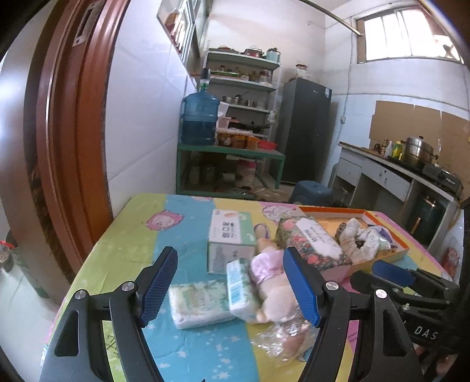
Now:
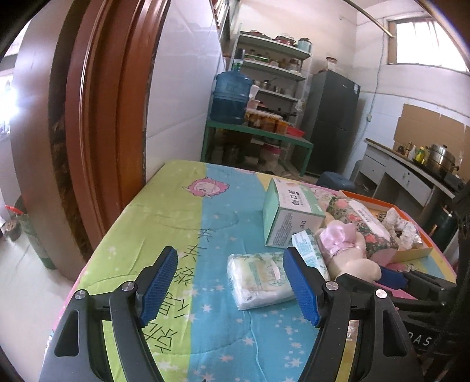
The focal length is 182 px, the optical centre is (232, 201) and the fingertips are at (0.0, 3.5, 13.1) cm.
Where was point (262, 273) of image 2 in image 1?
[194, 300]
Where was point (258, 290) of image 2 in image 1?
[189, 314]
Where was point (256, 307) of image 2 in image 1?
[189, 327]
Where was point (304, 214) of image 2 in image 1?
[233, 245]
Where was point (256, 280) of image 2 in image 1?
[187, 306]
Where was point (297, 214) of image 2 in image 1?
[227, 246]
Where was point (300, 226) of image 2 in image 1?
[233, 256]
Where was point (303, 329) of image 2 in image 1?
[233, 347]
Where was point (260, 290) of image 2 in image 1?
[190, 313]
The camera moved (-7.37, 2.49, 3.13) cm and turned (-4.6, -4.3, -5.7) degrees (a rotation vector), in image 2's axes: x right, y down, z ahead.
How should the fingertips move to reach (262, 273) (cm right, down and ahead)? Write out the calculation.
Match in image 1: (194, 300)
Lens distortion: too large to triangulate
Estimated depth ≈ 17.2 cm
Right of the camera ≈ 3.1 cm
Down from the camera ≈ 7.3 cm
From the fingertips = (right, down, depth) - fingertips = (3.1, 7.3, 17.2) - (0.0, 3.5, 13.1) = (3.1, 3.8, 4.1) cm
If I closed now, would that point be between the fingertips? no
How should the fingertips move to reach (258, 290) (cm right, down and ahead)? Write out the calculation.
Match in image 1: (189, 314)
Lens distortion: too large to triangulate
Estimated depth ≈ 15.5 cm
Right of the camera ≈ 2.5 cm
Down from the camera ≈ 8.4 cm
From the fingertips = (right, down, depth) - fingertips = (2.5, 8.4, 15.5) - (0.0, 3.5, 13.1) = (2.5, 4.9, 2.4) cm
If I closed now, would that point be between the fingertips? no
